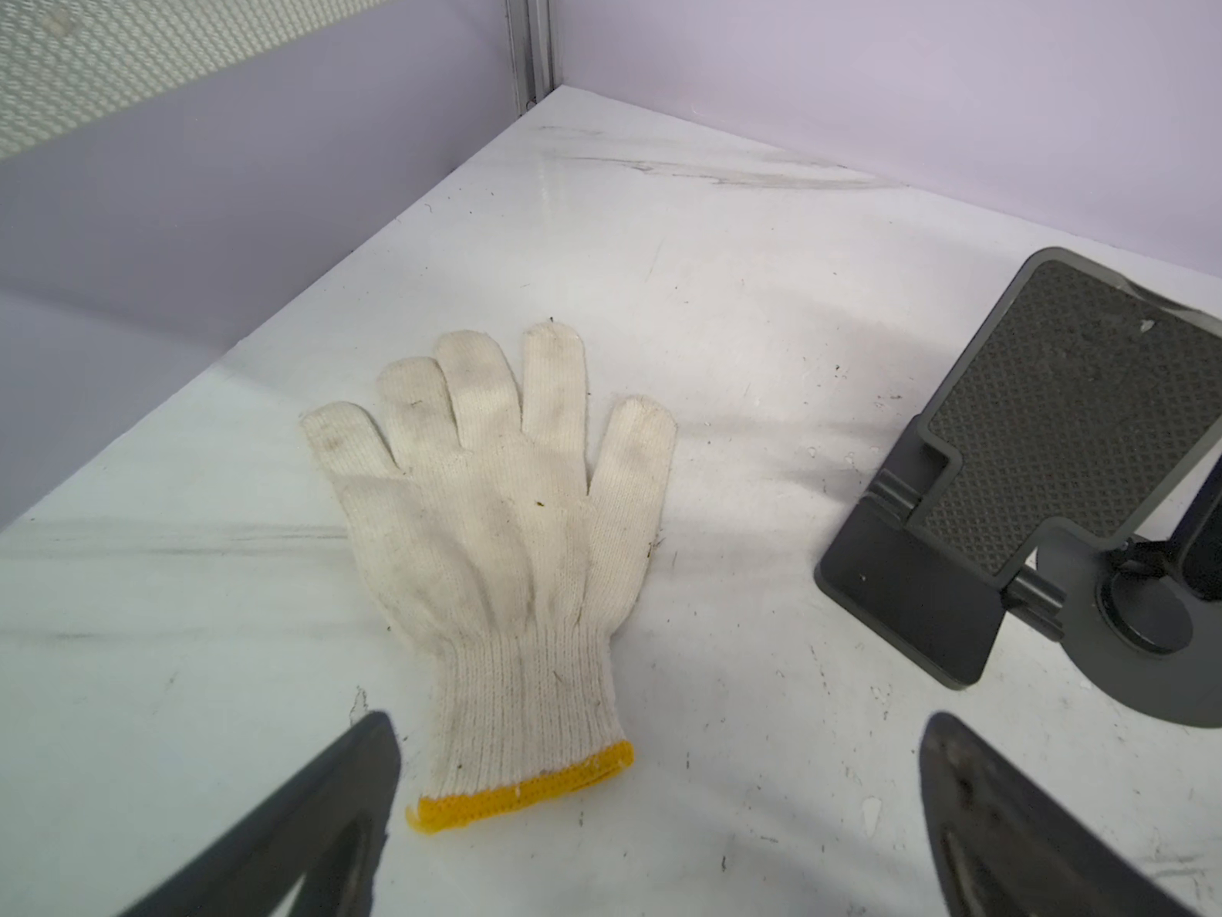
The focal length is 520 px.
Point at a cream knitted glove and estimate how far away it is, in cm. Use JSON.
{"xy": [500, 553], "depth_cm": 20.9}
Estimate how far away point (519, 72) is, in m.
0.48
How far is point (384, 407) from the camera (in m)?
0.25
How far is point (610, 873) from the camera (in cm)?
16.1
